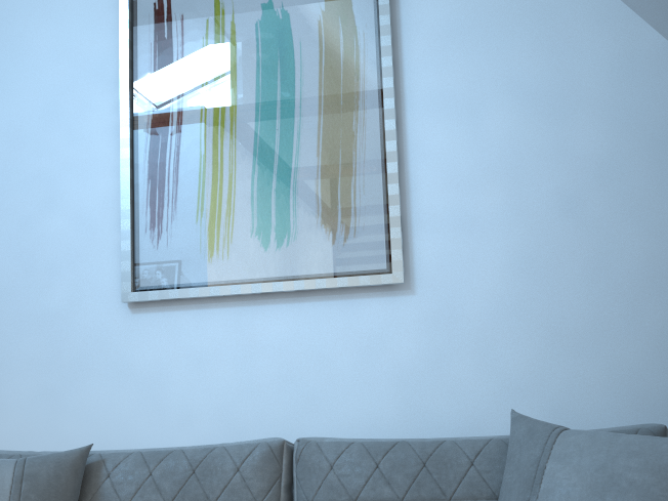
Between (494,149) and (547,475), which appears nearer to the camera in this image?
(547,475)

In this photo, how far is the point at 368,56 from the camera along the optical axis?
3.05 metres

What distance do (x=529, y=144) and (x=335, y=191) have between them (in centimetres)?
64

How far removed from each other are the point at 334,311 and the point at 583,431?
1136 mm

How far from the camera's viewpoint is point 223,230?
306cm

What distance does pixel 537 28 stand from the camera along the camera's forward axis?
2986 millimetres

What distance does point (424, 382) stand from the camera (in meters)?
2.87

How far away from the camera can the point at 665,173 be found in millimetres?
2824

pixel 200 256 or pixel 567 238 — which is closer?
pixel 567 238

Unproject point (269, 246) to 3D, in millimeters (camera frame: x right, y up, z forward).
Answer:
(-212, 13, 3014)

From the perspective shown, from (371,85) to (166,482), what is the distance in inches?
57.4

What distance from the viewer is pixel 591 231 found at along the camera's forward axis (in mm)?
2840

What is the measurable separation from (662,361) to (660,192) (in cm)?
52

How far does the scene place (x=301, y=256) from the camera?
2984 mm

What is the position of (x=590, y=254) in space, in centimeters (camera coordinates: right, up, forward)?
(80, -1, 283)

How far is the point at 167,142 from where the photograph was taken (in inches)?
124

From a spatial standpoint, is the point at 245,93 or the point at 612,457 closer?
the point at 612,457

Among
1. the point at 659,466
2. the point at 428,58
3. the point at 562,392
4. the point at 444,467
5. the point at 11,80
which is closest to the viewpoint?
the point at 659,466

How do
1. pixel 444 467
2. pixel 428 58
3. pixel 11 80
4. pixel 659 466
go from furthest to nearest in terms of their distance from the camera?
pixel 11 80
pixel 428 58
pixel 444 467
pixel 659 466

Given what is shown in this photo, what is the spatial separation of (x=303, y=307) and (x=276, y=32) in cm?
95

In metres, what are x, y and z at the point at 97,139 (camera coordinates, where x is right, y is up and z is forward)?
(-0.84, 0.39, 3.25)

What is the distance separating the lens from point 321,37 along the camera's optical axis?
10.2ft

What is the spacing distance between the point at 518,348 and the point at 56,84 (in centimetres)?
189
